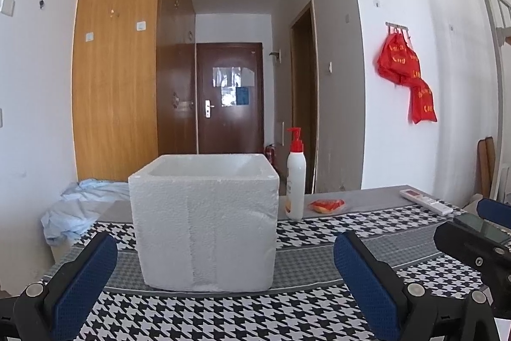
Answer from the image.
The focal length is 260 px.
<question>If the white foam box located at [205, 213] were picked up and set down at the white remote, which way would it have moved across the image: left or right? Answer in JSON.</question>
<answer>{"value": "right"}</answer>
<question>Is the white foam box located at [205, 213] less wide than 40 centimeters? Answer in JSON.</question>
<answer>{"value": true}</answer>
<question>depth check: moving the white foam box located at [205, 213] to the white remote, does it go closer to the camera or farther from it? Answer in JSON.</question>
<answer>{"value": "farther"}</answer>
